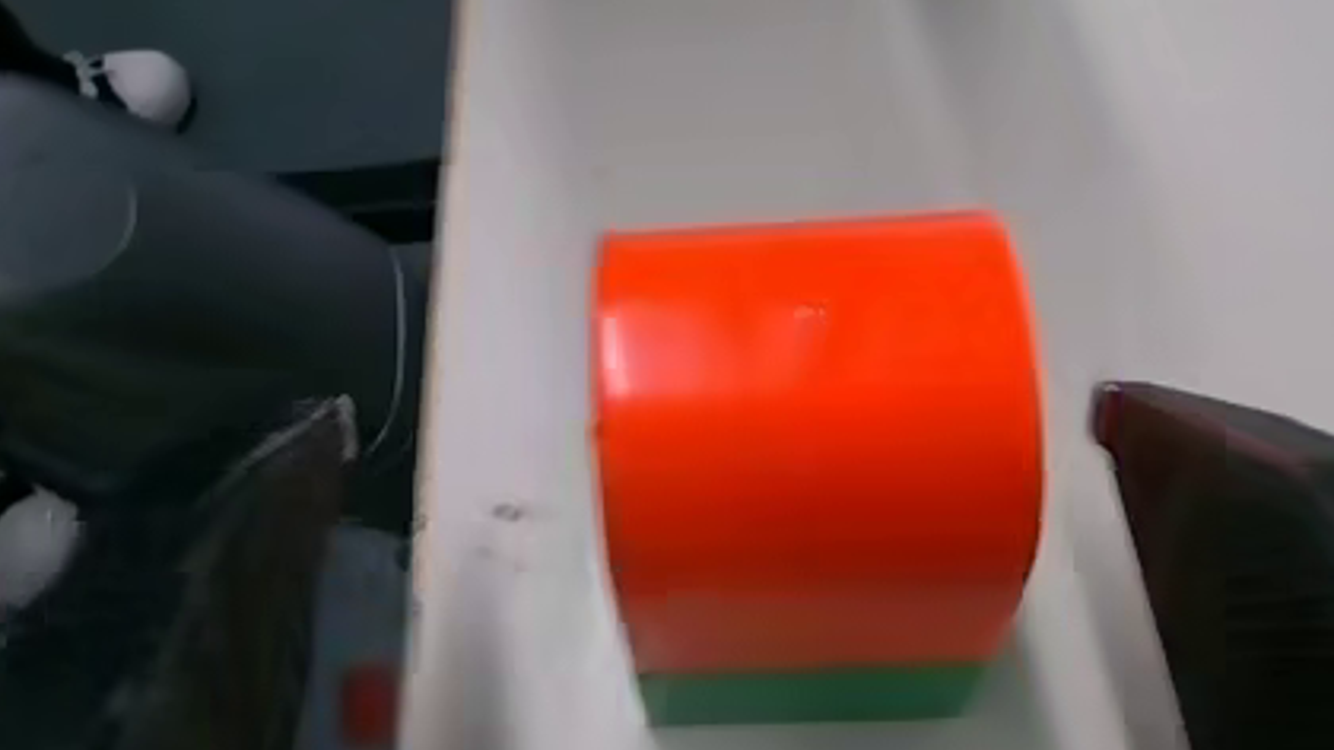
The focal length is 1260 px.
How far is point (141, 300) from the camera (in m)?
0.330
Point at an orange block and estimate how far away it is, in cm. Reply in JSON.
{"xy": [817, 430], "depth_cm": 8.7}
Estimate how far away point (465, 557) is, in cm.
13.7
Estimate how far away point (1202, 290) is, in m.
0.146
